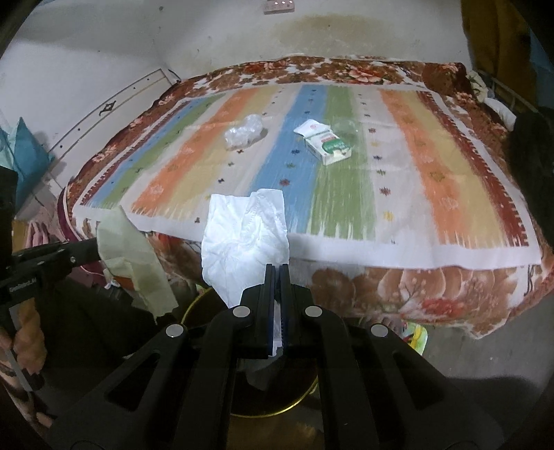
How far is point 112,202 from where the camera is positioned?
0.49 meters

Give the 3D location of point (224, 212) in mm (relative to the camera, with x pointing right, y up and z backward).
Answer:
(-37, 5, -155)

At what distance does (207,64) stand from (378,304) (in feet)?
5.38

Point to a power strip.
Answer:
(278, 5)

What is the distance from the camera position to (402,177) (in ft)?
1.22

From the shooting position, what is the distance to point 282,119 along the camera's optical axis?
1.970 feet

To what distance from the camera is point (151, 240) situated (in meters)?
0.40

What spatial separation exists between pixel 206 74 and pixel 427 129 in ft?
4.59

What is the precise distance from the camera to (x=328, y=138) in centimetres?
45.0

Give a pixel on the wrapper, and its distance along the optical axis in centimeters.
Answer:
[135, 266], 10.7 centimeters

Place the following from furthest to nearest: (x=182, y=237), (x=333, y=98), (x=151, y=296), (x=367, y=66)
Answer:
(x=367, y=66) > (x=333, y=98) > (x=182, y=237) > (x=151, y=296)

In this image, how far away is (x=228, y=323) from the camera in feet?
0.24

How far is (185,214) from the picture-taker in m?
0.40

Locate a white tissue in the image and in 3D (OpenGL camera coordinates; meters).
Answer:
(246,235), at (-0.019, -0.011, -0.141)

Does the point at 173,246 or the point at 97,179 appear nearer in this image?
the point at 173,246

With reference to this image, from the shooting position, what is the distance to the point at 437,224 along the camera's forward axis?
0.28m

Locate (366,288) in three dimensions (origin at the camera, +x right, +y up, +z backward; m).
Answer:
(0.140, -0.106, -0.293)

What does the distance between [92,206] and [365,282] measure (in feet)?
2.57

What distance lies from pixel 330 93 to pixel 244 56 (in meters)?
0.80

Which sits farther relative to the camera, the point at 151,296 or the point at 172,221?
the point at 172,221
